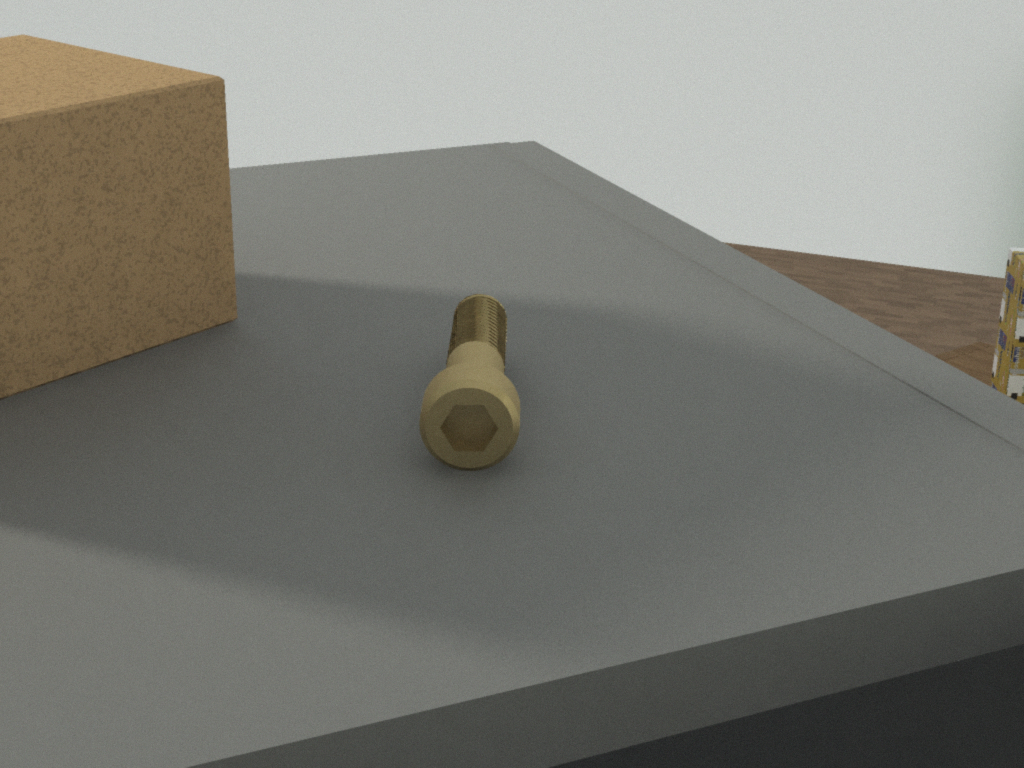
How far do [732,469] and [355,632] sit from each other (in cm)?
8.9

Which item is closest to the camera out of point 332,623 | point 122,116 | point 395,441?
point 332,623

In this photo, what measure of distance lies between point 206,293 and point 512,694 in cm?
16.2

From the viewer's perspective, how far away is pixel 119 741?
0.729 ft

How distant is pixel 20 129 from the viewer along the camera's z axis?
318 mm

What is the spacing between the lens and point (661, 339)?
0.369 metres

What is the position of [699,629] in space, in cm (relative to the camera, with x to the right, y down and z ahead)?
(2.9, 3.8, 25.1)

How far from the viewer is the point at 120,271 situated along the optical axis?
1.134ft

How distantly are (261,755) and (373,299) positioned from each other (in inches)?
7.25

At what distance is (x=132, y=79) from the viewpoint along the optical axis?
0.350m

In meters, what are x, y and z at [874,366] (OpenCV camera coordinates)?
(0.079, -0.004, 0.355)

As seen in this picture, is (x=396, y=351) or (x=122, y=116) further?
(x=396, y=351)

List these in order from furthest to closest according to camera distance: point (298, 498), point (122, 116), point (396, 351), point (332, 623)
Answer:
point (396, 351) > point (122, 116) > point (298, 498) > point (332, 623)

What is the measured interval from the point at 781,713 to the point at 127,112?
0.219m

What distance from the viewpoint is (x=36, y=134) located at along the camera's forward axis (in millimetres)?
321

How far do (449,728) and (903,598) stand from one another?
0.079m

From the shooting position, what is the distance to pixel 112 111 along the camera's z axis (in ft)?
1.094

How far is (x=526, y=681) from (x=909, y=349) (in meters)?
0.162

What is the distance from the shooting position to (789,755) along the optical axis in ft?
1.355

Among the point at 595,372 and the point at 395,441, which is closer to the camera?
the point at 395,441

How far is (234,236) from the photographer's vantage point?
1.432ft

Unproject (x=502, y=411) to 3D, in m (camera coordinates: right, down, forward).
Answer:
(-0.002, 0.005, 0.297)
